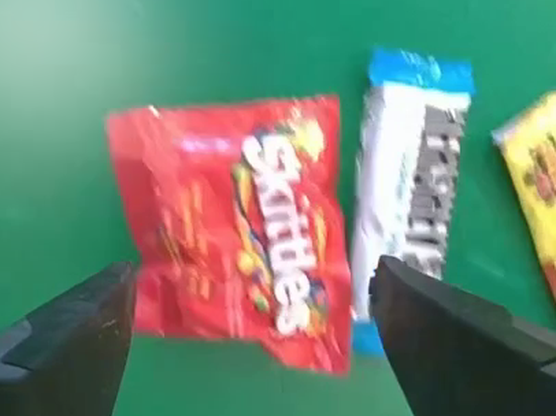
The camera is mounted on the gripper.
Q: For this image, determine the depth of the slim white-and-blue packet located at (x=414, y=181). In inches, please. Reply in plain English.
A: Measured from the camera, the slim white-and-blue packet located at (x=414, y=181) is 5.2 in away.
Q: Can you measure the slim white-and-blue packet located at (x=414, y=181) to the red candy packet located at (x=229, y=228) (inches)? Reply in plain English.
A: Measured in 3D, the distance from the slim white-and-blue packet located at (x=414, y=181) to the red candy packet located at (x=229, y=228) is 2.2 in.
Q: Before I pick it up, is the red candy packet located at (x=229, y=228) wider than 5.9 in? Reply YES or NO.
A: NO
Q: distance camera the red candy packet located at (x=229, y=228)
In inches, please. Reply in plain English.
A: Seen from the camera, the red candy packet located at (x=229, y=228) lies at a depth of 5.0 in.
